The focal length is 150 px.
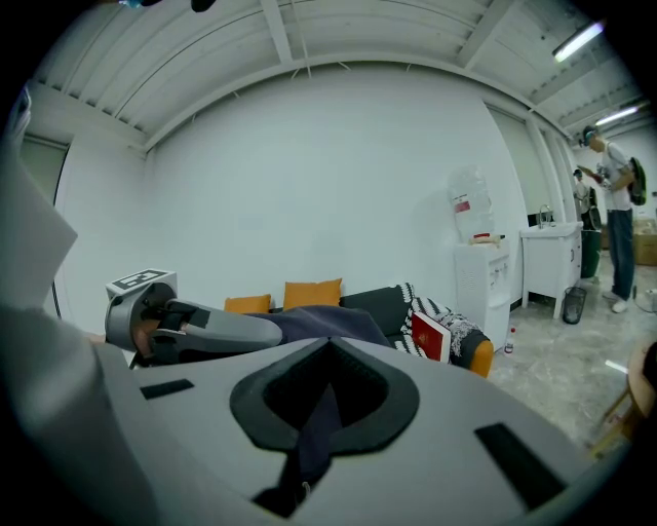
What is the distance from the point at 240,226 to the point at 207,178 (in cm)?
62.7

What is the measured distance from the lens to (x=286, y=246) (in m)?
1.067

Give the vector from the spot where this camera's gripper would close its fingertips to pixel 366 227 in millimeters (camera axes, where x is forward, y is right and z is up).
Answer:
(923, 257, 281)

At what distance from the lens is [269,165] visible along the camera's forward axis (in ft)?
3.409

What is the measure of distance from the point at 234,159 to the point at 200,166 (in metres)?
0.418

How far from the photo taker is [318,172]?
1.023m

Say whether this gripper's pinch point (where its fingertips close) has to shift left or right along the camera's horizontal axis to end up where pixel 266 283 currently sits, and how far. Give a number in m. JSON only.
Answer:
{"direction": "left", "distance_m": 0.464}

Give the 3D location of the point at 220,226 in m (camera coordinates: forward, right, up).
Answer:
(1.086, -0.889, 0.279)

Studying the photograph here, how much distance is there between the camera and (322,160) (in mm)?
1016

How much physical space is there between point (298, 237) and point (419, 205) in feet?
2.948

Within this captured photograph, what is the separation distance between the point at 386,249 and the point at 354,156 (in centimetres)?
71.1

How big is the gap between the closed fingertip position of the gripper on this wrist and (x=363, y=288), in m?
0.989

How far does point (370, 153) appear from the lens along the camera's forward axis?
3.258 ft

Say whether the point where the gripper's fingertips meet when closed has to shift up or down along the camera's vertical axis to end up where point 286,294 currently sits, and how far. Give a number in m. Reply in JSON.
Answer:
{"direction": "down", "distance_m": 0.165}

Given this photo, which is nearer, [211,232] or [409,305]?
[409,305]

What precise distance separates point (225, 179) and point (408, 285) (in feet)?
5.416

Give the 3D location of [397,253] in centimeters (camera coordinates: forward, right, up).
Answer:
(102.8, 46.9, 5.4)

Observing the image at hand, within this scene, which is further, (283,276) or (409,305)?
(283,276)

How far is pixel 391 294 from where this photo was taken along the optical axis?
3.261 feet

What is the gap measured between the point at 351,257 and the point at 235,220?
92.7 centimetres

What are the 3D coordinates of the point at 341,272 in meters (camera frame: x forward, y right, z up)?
(1.057, 0.076, -0.081)

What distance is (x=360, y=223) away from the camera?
103.0cm

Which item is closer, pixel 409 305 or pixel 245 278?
pixel 409 305

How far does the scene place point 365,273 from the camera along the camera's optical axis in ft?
3.441

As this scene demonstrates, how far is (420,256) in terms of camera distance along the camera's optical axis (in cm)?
102.0
